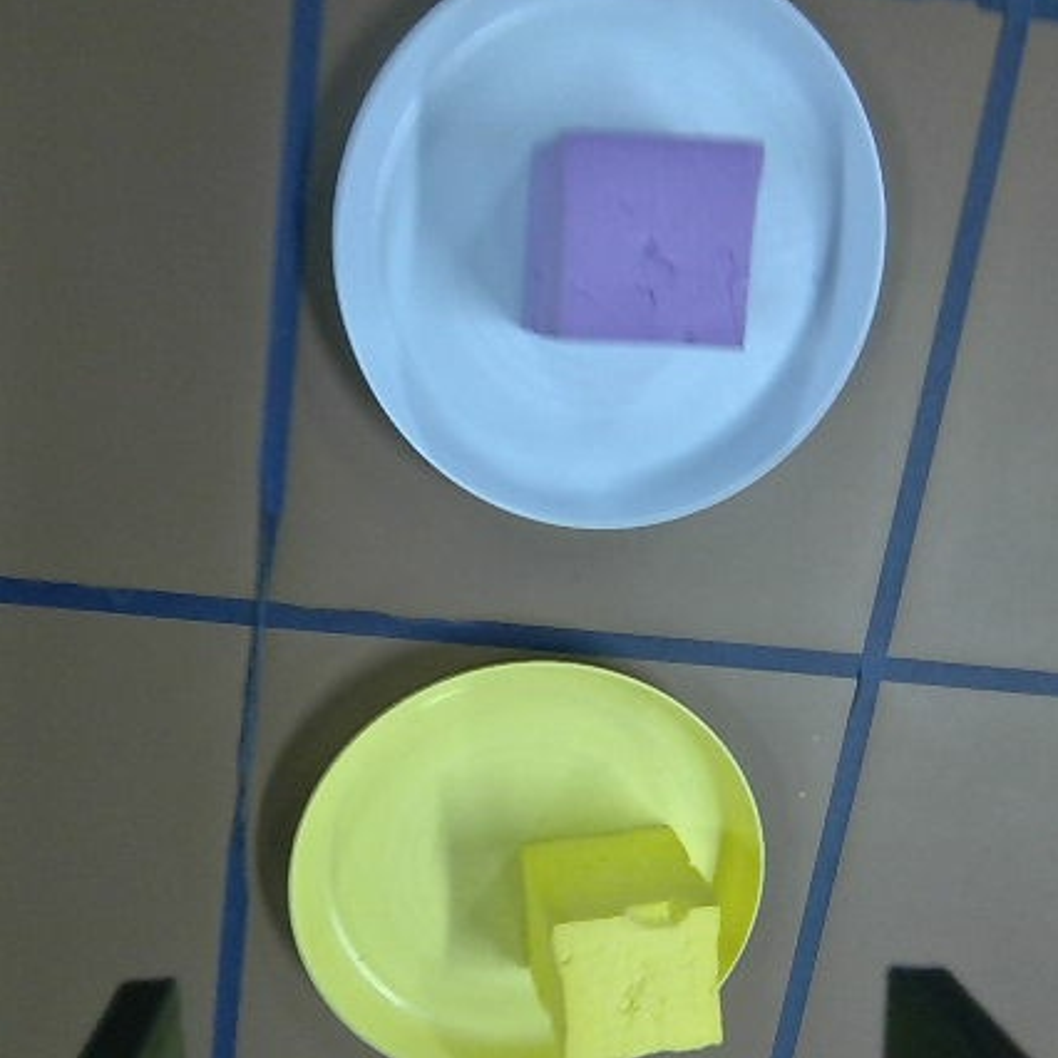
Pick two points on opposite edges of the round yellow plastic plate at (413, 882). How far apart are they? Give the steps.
Physical size ≈ 18.6 cm
Edge pixels: (330, 1004), (710, 733)
Apparent size = sqrt((710 - 330)^2 + (1004 - 733)^2) = 467 px
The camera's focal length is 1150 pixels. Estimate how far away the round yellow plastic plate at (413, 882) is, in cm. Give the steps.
Depth = focal length * physical size / apparent size = 1150 * 18.6 / 467 = 45.8 cm
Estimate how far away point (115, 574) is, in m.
0.42
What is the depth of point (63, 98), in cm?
37.4
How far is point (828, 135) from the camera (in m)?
0.39
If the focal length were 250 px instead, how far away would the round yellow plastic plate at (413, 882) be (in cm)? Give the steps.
Depth = focal length * physical size / apparent size = 250 * 18.6 / 467 = 10.0 cm
